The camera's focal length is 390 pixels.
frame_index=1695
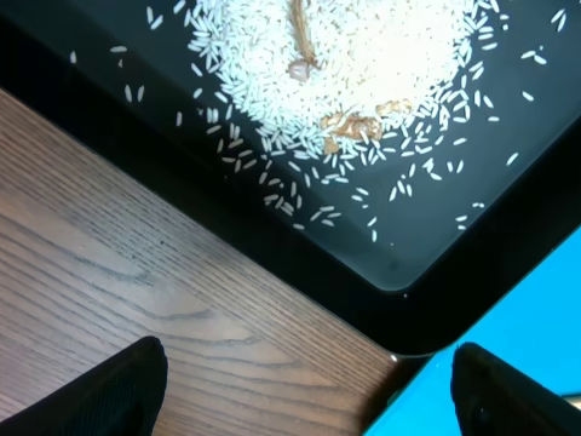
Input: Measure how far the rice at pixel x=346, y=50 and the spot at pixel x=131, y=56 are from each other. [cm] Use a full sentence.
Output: distance from the rice at pixel x=346, y=50 to the spot at pixel x=131, y=56 is roughly 9.1 centimetres
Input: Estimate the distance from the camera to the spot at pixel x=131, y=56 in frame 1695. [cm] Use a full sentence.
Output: Judging by eye, the spot at pixel x=131, y=56 in frame 1695 is 17.0 centimetres from the camera.
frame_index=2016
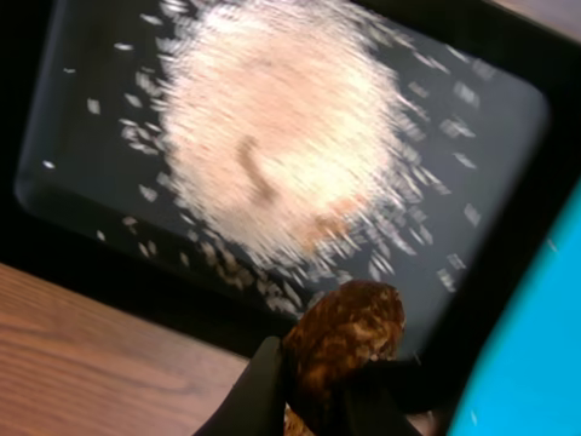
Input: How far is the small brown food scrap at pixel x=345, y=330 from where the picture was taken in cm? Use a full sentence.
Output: The distance between the lens and the small brown food scrap at pixel x=345, y=330 is 8.0 centimetres.
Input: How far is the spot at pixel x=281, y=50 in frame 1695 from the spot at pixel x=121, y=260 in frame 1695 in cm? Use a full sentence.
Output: The distance from the spot at pixel x=281, y=50 in frame 1695 to the spot at pixel x=121, y=260 in frame 1695 is 13.2 centimetres.
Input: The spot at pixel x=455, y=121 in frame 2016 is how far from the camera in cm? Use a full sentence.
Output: Looking through the camera, the spot at pixel x=455, y=121 in frame 2016 is about 19.5 centimetres away.
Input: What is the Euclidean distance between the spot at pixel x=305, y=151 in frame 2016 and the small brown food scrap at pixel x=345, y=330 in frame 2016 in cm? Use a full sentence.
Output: The spot at pixel x=305, y=151 in frame 2016 and the small brown food scrap at pixel x=345, y=330 in frame 2016 sit about 13.5 centimetres from each other.
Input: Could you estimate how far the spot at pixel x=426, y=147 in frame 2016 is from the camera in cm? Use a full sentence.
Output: The distance from the camera to the spot at pixel x=426, y=147 in frame 2016 is 19.9 centimetres.
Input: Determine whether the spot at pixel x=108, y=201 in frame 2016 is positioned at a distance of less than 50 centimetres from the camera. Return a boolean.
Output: true
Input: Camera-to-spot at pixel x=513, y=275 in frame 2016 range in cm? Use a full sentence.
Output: Along the camera's viewing axis, the spot at pixel x=513, y=275 in frame 2016 is 18.2 centimetres out.
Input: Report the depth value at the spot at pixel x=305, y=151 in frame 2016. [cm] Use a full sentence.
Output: The depth of the spot at pixel x=305, y=151 in frame 2016 is 20.3 centimetres.
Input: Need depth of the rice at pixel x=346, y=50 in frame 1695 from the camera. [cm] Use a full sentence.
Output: From the lens, the rice at pixel x=346, y=50 in frame 1695 is about 16.3 centimetres away.
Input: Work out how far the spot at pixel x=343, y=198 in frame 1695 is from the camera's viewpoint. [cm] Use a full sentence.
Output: The spot at pixel x=343, y=198 in frame 1695 sits 19.3 centimetres from the camera.
